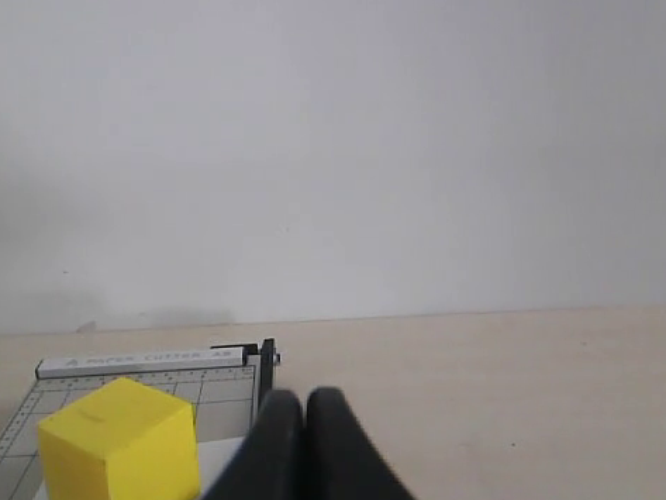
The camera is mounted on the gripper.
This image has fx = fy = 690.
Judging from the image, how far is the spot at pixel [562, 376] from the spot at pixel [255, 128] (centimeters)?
34.6 centimeters.

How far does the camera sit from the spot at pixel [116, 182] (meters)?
0.656 meters.

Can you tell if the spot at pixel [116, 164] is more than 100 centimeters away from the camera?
No.

